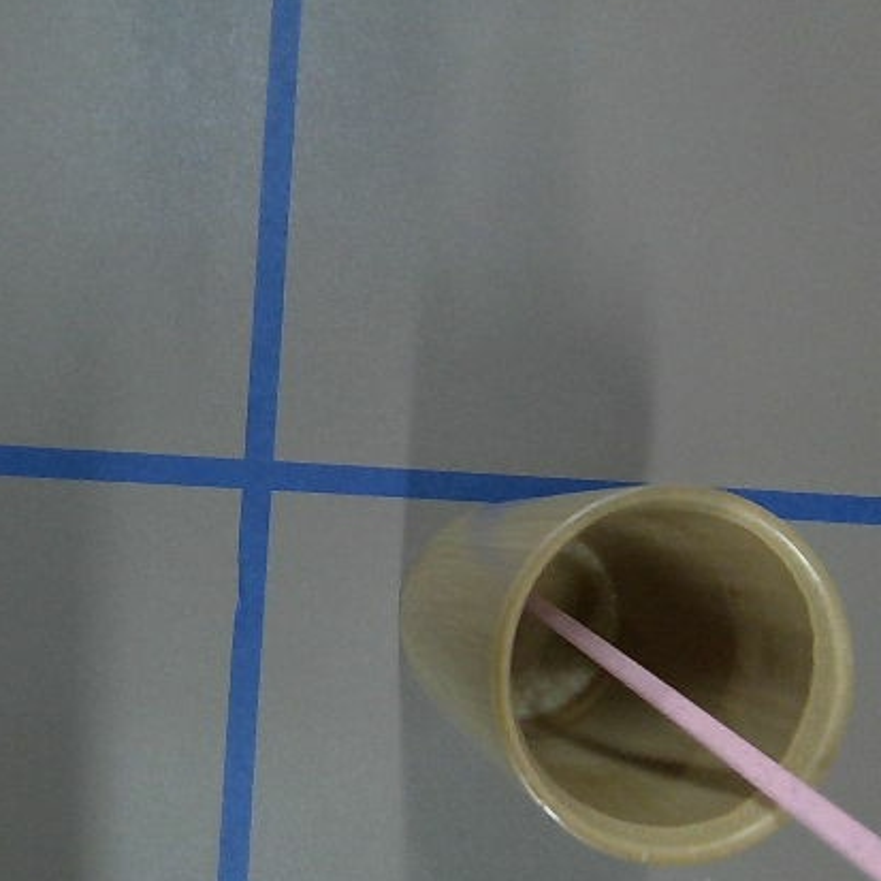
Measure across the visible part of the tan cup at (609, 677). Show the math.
True size ≈ 8.4 cm
Edge pixels: (514, 773), (771, 517)
Size in pixels = sqrt((771 - 514)^2 + (773 - 517)^2) = 363 px
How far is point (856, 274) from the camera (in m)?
0.362
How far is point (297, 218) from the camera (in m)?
0.341
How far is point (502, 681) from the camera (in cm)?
21.0
